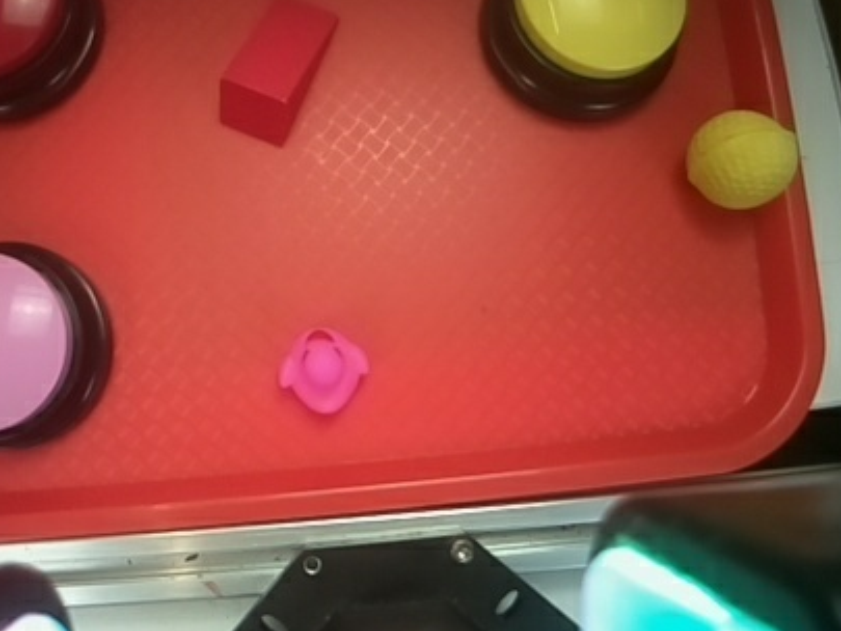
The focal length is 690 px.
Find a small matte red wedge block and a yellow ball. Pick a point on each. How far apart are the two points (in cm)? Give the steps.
Small matte red wedge block: pixel (275, 65), depth ≈ 27.0 cm
Yellow ball: pixel (742, 160), depth ≈ 25.5 cm
Difference across the image ≈ 18.5 cm
Depth difference = 27.0 − 25.5 = 1.5 cm
Total distance = √(difference across the image² + depth difference²) = √(18.5² + 1.5²) = 18.6 cm
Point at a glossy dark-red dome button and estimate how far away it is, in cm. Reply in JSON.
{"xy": [1, 7], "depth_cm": 26.1}
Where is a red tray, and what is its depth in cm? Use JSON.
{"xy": [582, 331], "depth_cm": 28.8}
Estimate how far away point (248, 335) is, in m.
0.284
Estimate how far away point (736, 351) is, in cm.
28.9
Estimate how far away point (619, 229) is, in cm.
29.0
